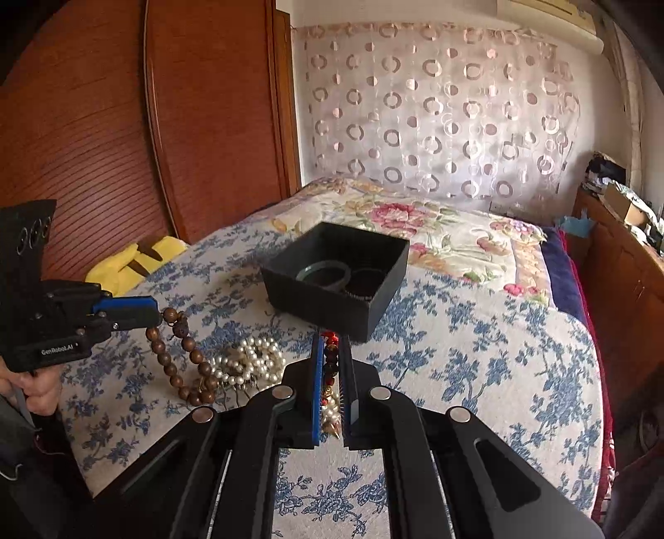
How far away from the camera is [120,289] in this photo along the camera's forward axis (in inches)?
19.19

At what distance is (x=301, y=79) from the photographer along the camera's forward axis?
1.762 meters

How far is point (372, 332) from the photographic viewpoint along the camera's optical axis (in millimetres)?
253

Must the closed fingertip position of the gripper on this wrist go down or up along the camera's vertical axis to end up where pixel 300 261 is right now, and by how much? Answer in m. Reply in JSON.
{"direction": "up", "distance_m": 0.060}

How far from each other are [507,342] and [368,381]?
0.233 m

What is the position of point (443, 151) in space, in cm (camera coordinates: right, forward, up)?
(86.8, 166.2, 99.7)

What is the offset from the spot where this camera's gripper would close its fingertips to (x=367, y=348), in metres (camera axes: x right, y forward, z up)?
(0.036, 0.118, -0.032)

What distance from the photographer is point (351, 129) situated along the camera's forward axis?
189.5 centimetres

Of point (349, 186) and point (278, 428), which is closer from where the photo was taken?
point (278, 428)

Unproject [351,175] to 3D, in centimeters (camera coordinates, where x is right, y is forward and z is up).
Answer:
(18.3, 215.0, 93.6)

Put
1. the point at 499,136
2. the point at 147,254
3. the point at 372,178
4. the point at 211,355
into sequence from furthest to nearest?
1. the point at 372,178
2. the point at 499,136
3. the point at 147,254
4. the point at 211,355

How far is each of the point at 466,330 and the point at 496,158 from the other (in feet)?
6.264

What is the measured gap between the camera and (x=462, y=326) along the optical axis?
0.838ft

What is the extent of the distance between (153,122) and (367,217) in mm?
996

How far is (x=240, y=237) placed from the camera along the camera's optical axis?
0.453m

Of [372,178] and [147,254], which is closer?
[147,254]

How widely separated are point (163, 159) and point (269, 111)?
25.89 inches

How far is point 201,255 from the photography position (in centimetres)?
41.5

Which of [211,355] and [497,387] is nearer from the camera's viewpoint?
[497,387]

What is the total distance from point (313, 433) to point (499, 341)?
254 millimetres

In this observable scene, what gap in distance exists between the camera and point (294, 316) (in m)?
0.288

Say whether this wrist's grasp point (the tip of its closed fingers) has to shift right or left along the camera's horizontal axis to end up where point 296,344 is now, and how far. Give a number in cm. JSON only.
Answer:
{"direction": "left", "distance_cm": 3.6}

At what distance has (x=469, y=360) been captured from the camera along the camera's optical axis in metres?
0.221

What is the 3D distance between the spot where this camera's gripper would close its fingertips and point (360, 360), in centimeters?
11.8

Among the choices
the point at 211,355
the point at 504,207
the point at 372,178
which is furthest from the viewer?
the point at 372,178

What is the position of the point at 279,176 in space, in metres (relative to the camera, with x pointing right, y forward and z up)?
(-0.292, 1.345, 0.583)

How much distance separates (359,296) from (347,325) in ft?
0.165
